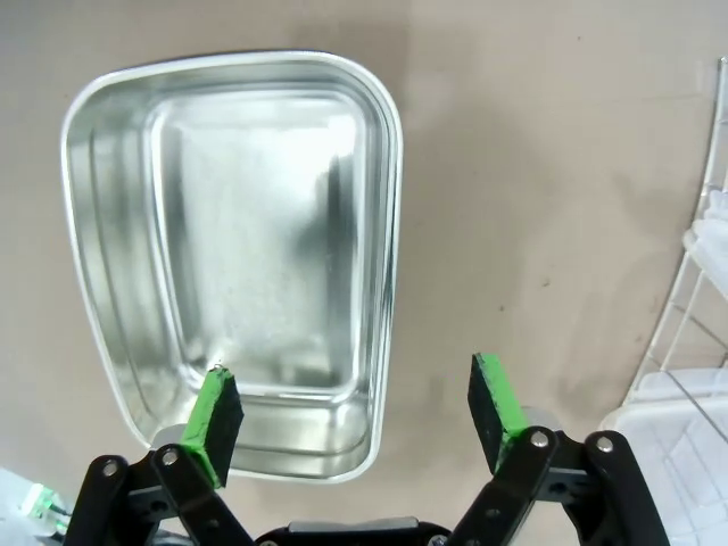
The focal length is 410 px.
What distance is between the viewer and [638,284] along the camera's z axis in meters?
0.199

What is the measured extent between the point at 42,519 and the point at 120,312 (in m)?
0.682

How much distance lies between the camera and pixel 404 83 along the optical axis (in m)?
0.165

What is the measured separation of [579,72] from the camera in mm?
156

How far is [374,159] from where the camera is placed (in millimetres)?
178

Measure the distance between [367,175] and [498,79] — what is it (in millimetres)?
74

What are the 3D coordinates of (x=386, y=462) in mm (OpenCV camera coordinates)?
(15, 120, 260)

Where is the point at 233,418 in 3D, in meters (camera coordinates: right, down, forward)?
(-0.043, 0.045, 0.128)

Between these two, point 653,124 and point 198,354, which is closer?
point 653,124

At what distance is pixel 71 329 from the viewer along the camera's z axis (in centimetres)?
22.6

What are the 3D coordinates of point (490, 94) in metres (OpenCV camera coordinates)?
(0.056, -0.083, 0.165)

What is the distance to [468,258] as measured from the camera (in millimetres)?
198

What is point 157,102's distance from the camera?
16.5 cm

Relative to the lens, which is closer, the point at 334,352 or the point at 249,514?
the point at 334,352

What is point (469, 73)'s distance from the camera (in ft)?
0.529

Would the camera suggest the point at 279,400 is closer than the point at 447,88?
No

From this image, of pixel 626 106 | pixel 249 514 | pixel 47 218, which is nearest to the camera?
pixel 626 106

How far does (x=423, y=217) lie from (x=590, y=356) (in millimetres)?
134

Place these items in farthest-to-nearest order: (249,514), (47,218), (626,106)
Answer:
1. (249,514)
2. (47,218)
3. (626,106)

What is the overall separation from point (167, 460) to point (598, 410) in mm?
258

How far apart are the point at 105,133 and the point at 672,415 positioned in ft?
1.123

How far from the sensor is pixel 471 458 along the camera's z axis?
256 mm

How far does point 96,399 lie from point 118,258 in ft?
0.504
